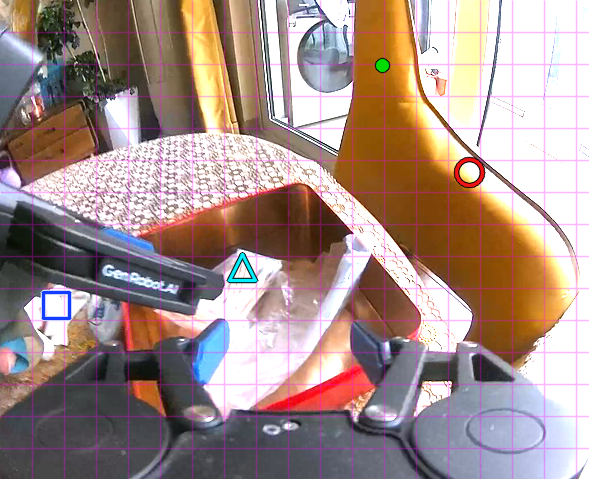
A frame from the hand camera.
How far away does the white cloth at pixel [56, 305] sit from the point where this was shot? 25.3 cm
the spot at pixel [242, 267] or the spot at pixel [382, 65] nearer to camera the spot at pixel [242, 267]
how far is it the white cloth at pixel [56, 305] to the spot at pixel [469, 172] 64.6 cm
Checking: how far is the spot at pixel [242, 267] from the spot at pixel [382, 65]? 53.5 cm
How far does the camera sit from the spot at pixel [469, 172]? 48.3 cm
